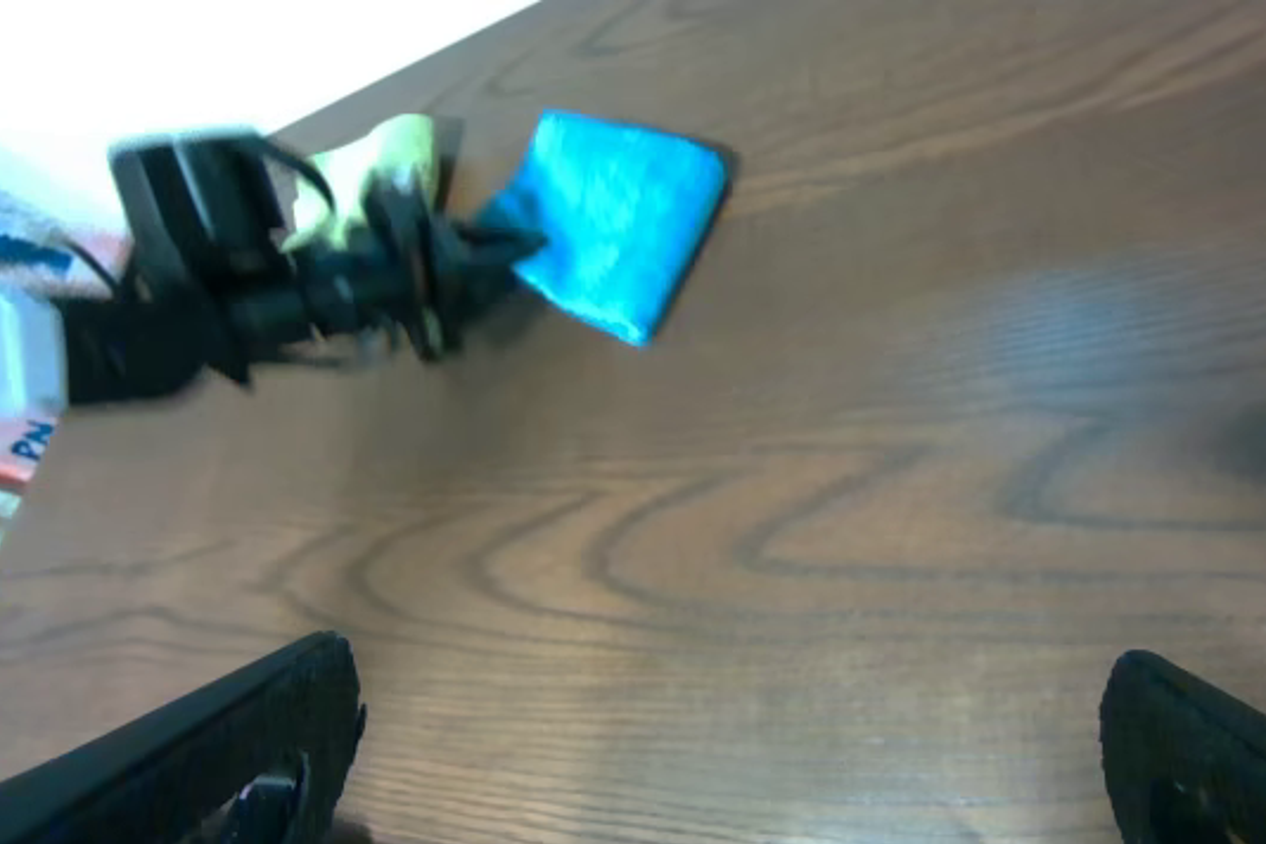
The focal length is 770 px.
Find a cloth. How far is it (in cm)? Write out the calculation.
Pixel: (615, 190)
Edges: (553, 301), (642, 129)
Apparent span = sqrt((642 - 553)^2 + (301 - 129)^2) = 194 px
Actual span ≈ 13.1 cm
Distance from the camera = focal length * actual span / apparent span = 770 * 13.1 / 194 = 52.0 cm
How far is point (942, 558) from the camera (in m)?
0.359
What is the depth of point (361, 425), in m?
0.606
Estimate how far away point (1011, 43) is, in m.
0.461
